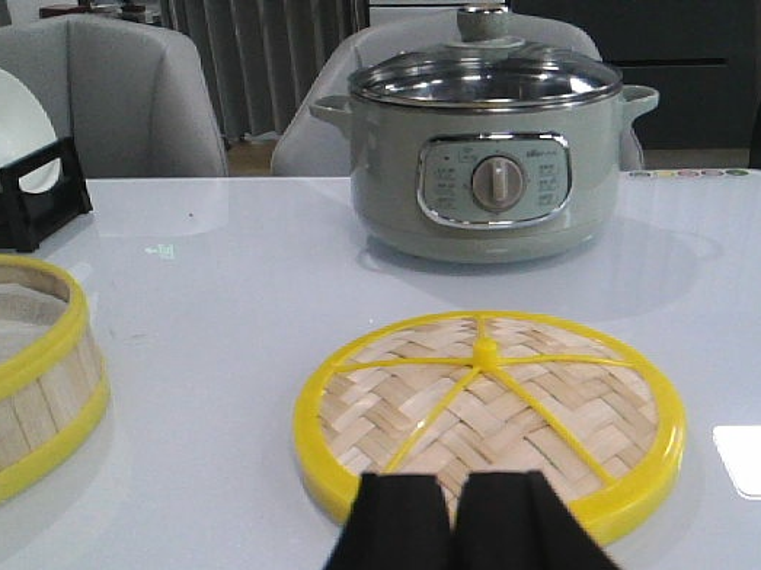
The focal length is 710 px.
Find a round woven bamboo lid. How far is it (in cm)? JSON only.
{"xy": [451, 396], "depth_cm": 38.3}
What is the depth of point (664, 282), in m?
0.589
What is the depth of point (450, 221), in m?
0.566
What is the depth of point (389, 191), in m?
0.588
